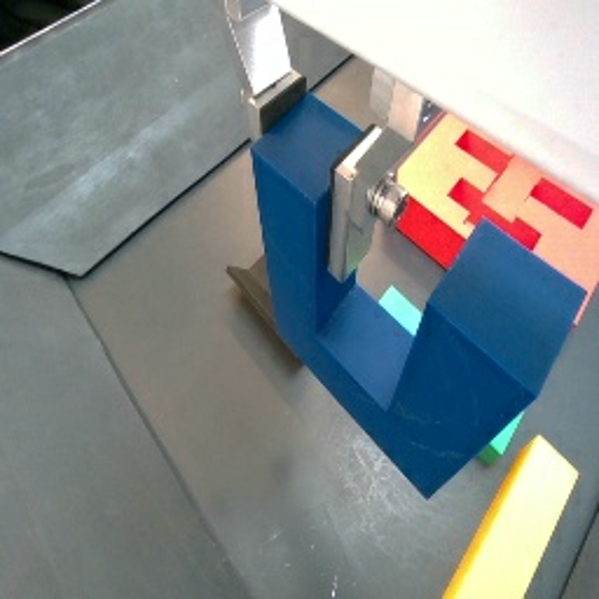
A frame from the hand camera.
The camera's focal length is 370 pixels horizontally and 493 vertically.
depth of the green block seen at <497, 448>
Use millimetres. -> 338
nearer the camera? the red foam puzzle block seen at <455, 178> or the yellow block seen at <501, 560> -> yellow block
